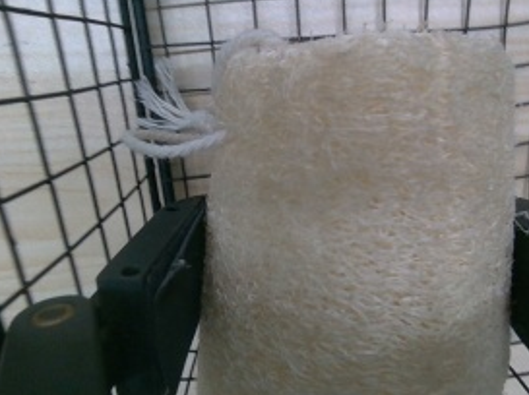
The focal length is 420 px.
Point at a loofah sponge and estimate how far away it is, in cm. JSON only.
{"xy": [361, 233], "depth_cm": 6.9}
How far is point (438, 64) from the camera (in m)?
0.066
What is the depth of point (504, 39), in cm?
13.1
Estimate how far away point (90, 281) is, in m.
0.144
